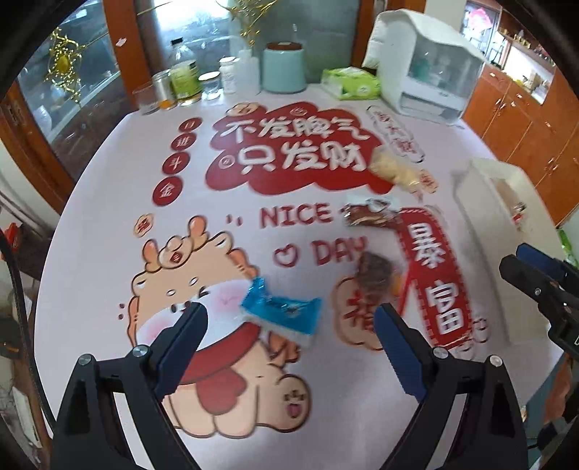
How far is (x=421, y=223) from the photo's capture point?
272mm

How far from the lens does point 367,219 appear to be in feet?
0.85

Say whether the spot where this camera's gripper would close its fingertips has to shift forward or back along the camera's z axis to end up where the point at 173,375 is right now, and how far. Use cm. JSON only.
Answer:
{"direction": "back", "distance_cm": 6.2}

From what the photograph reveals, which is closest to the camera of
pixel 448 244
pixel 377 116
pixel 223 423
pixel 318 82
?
pixel 223 423

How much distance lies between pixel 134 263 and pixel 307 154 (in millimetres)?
297

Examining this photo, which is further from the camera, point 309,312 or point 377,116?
point 377,116

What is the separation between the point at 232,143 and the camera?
344mm

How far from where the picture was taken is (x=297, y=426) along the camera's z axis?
0.526 feet

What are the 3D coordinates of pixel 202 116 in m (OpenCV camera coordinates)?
(-0.185, -0.277, 0.398)

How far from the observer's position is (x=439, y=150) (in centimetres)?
36.7

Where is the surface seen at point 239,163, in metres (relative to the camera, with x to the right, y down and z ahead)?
(-0.075, -0.124, 0.318)

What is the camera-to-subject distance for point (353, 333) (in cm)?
20.6

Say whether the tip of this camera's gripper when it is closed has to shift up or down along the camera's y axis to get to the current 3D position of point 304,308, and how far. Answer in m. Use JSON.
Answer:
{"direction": "down", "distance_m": 0.024}

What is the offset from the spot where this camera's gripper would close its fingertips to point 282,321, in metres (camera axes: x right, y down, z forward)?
(-0.005, 0.034, 0.064)

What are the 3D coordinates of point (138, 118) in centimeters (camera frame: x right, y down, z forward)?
(-40.8, -34.4, 43.0)

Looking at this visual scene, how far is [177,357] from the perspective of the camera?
0.07 m

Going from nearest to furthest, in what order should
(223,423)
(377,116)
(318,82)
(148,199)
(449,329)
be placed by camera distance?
(223,423)
(449,329)
(148,199)
(377,116)
(318,82)

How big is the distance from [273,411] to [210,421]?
0.07m

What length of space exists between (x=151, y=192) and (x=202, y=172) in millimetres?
90

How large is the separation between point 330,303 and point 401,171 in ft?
0.72

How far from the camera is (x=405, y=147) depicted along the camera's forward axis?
0.36 m

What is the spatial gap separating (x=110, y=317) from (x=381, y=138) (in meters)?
0.53

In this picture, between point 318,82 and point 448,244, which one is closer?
point 448,244

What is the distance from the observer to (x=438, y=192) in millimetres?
304

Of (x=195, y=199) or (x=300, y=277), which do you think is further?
(x=195, y=199)

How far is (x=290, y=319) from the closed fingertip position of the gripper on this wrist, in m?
0.07

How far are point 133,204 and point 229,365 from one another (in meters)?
0.27
